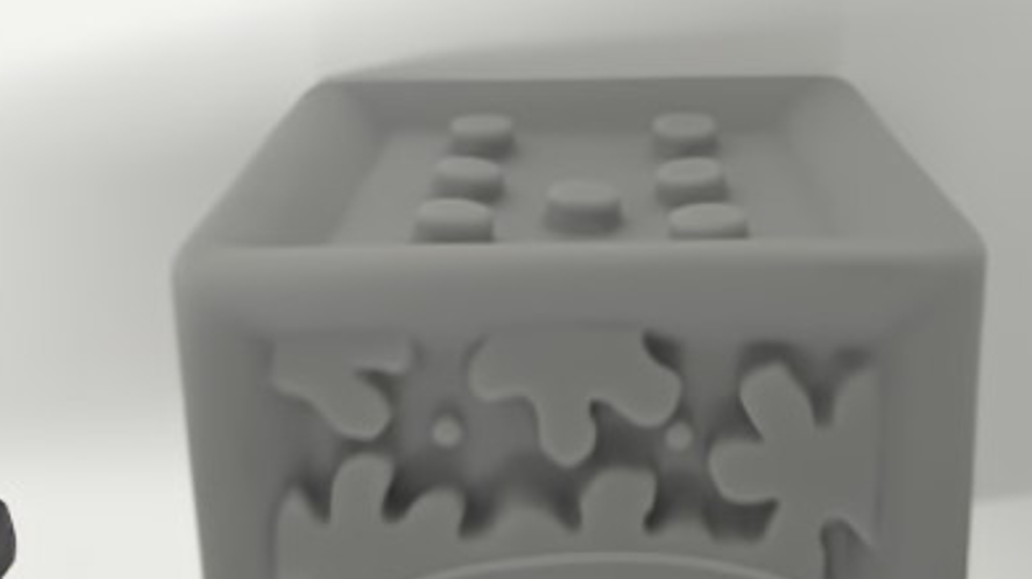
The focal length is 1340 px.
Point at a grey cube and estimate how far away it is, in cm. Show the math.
Position in the image: (580, 376)
Opposite edges: (191, 448), (972, 448)
Span in the image = 972 - 191 = 781 px
Actual span ≈ 5.5 cm
Depth = focal length × actual span / span in the image = 1340 × 5.5 / 781 = 9.4 cm
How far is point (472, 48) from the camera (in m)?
0.139
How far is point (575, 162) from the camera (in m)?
0.123
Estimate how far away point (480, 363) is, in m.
0.092
